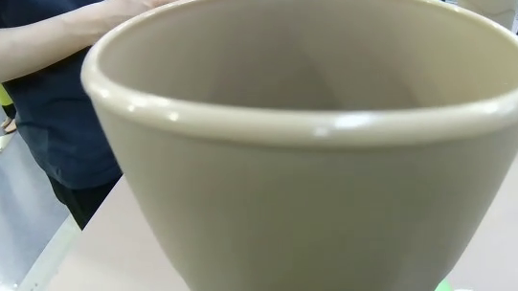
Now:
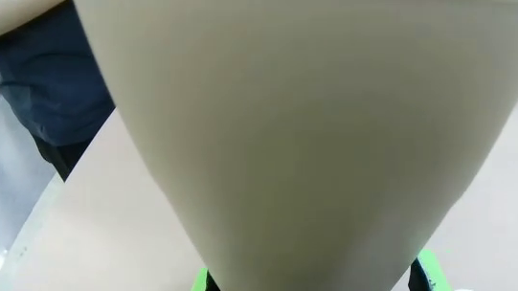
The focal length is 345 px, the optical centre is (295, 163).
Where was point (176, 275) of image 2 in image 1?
out of view
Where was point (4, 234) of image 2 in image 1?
[15, 268]
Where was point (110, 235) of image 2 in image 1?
[121, 284]
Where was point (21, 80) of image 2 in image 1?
[39, 122]
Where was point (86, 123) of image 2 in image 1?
[102, 169]
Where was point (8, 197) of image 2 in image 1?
[21, 233]
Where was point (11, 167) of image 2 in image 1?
[25, 204]
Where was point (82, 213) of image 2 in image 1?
[95, 260]
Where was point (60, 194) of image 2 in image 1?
[76, 239]
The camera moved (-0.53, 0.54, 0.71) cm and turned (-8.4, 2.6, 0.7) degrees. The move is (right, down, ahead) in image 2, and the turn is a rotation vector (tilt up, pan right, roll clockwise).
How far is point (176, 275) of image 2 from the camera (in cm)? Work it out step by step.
Match in image 1: out of view, so can't triangulate
Depth ≈ 17.1 cm
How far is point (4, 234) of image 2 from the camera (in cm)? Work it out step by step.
Match in image 1: (15, 268)
Lens distortion: too large to triangulate
Depth ≈ 108.7 cm
